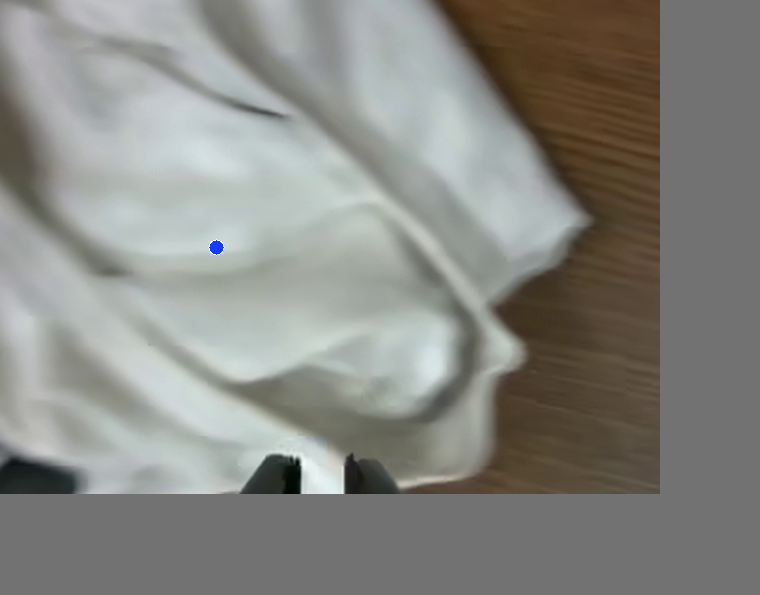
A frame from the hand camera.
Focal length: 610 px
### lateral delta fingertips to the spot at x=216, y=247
left: 32 mm

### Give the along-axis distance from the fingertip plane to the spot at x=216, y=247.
approximately 94 mm

